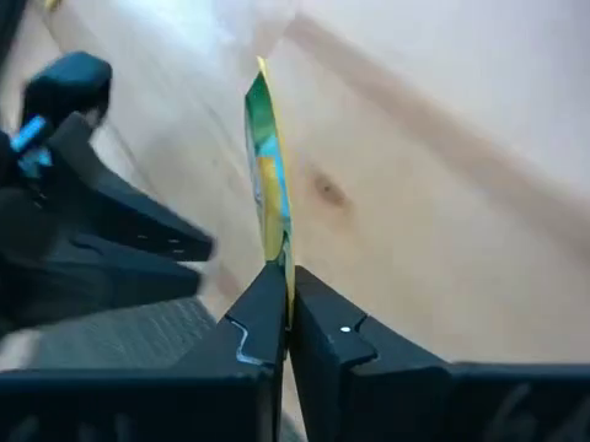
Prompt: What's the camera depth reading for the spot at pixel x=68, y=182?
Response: Close to 14.9 centimetres.

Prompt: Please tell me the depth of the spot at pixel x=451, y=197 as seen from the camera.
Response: Somewhere near 13.5 centimetres.

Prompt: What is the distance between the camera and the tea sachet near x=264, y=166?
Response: 11.4 centimetres.

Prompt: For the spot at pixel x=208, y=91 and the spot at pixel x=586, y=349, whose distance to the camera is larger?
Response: The spot at pixel x=208, y=91 is deeper.

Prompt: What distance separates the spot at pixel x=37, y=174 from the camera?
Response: Approximately 15.1 centimetres.

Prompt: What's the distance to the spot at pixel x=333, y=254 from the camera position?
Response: Estimated at 15.8 centimetres.

